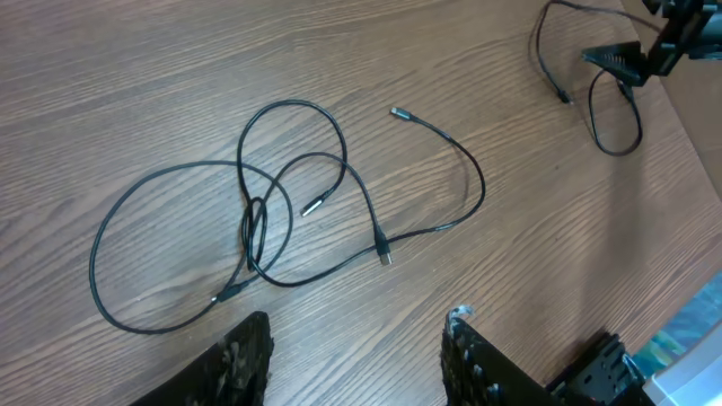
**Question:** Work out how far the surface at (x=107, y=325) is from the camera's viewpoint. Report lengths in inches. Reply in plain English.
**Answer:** In camera coordinates, the surface at (x=107, y=325) has a depth of 14 in.

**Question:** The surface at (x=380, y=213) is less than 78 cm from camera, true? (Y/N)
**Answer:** Y

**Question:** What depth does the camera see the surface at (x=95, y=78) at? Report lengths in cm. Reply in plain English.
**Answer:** The surface at (x=95, y=78) is at a depth of 40 cm.

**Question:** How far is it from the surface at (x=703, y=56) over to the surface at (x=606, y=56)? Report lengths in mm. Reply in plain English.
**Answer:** The distance separating the surface at (x=703, y=56) and the surface at (x=606, y=56) is roughly 101 mm.

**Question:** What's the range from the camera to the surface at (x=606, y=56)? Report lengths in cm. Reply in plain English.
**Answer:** The surface at (x=606, y=56) has a depth from the camera of 50 cm.

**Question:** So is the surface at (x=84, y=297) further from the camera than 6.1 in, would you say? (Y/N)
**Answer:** Y

